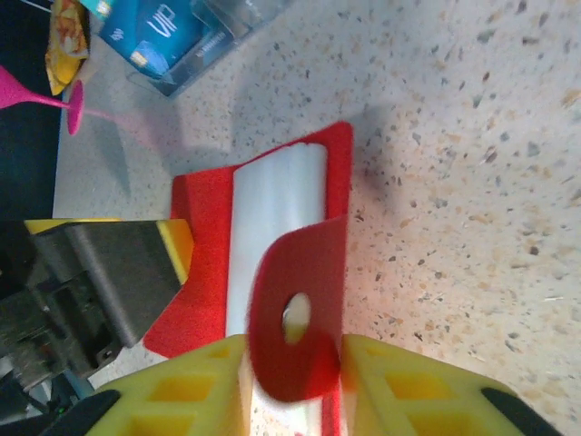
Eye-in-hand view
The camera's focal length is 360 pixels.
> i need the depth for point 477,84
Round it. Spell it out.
ten centimetres
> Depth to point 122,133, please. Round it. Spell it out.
thirty-three centimetres
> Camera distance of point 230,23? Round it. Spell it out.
eighteen centimetres
